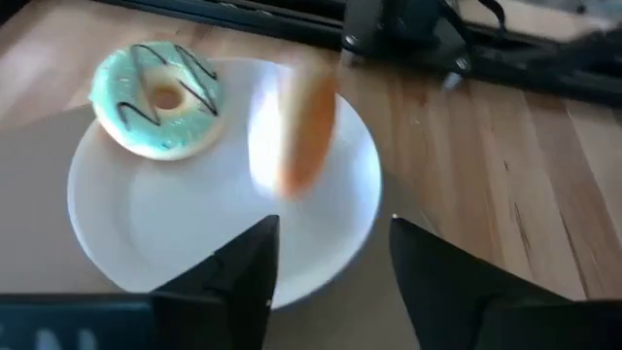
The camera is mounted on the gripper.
1. To drop the green-and-white donut out of the shot soonest, which way should the camera pan, left or right?
A) right B) left
A
2. Moving the round white plate @ (x=158, y=212) which way, right or left, would make it less off-centre in the picture?
A) right B) left
A
